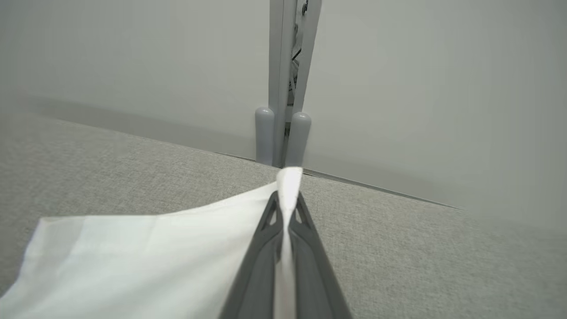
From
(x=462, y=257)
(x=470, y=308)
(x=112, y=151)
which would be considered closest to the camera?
(x=470, y=308)

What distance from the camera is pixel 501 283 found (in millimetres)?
142

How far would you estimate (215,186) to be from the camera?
6.96 inches

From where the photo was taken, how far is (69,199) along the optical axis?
151mm

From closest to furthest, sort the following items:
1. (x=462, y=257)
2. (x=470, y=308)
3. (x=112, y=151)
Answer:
(x=470, y=308) → (x=462, y=257) → (x=112, y=151)

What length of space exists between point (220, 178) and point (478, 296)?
0.201m

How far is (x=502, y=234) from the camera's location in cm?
17.6

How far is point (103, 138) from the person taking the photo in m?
0.202

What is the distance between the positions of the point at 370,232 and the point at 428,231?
0.049m

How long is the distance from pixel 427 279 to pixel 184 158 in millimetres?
209

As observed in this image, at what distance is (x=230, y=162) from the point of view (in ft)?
0.659

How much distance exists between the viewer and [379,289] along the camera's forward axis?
0.132m

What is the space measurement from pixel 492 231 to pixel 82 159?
0.350 metres

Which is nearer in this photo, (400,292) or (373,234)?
(400,292)

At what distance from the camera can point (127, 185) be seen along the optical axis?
0.165 meters

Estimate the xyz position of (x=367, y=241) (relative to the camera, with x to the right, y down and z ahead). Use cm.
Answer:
(6.1, 4.7, 15.5)

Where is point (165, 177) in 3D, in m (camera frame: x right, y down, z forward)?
(-0.094, 0.002, 0.176)

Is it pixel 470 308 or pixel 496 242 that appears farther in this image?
pixel 496 242

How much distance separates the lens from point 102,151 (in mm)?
189

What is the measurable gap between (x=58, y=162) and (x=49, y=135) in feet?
0.158

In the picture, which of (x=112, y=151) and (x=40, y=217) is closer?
(x=40, y=217)

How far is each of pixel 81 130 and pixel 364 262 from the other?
0.912 feet

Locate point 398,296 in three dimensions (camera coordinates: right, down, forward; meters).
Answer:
(0.070, 0.074, 0.130)
